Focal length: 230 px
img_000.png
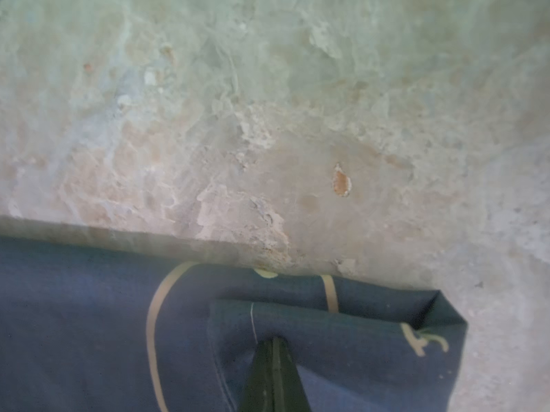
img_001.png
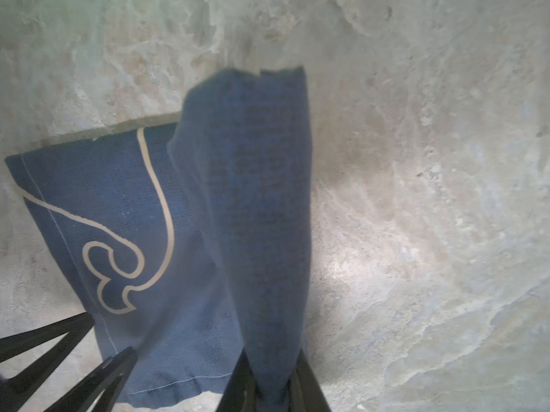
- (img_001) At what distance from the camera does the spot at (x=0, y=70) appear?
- 6.7 inches
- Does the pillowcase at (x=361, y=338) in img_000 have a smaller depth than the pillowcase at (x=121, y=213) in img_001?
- yes
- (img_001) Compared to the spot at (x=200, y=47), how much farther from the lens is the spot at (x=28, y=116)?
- 1.4 inches
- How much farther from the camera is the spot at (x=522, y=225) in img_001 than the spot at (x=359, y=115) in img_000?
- 1.5 inches
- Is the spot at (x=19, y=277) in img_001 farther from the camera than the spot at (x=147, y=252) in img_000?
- yes
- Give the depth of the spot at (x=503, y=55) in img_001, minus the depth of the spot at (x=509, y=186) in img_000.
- 0.9 inches
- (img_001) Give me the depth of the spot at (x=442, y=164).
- 5.2 inches
